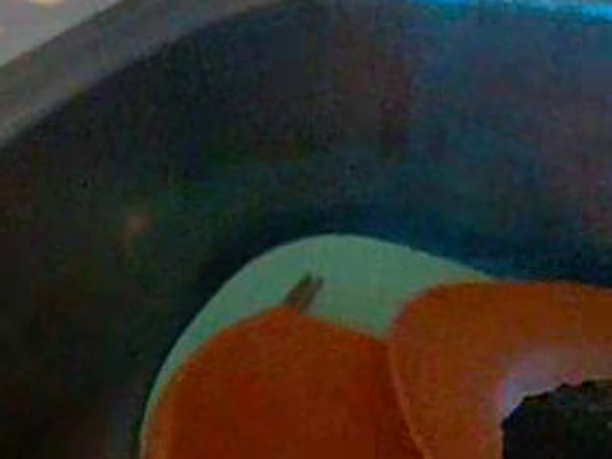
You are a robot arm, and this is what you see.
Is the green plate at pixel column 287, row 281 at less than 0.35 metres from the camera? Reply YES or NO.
NO.

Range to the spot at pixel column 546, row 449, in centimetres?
It's about 9.9 centimetres away.

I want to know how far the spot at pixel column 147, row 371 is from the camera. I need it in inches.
It's 15.5 inches away.

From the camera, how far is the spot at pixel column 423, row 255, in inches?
The depth is 18.1 inches.

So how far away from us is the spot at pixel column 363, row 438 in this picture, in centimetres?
33.5 centimetres, roughly.

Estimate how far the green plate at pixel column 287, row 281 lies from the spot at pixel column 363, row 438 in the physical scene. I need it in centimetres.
They're about 12.8 centimetres apart.

